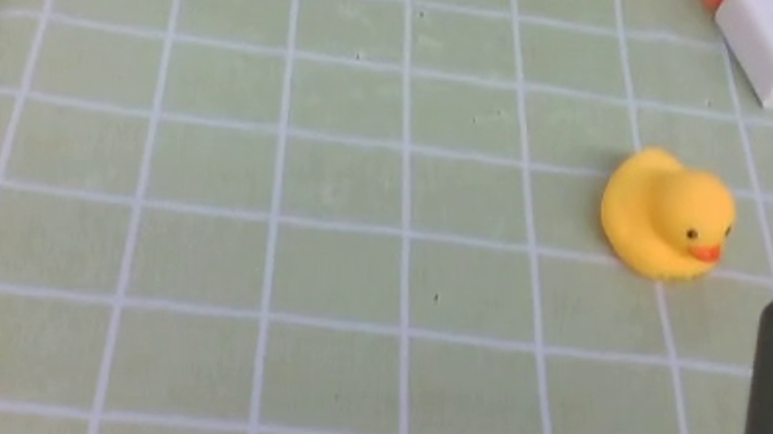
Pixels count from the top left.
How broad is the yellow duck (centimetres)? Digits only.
4.7
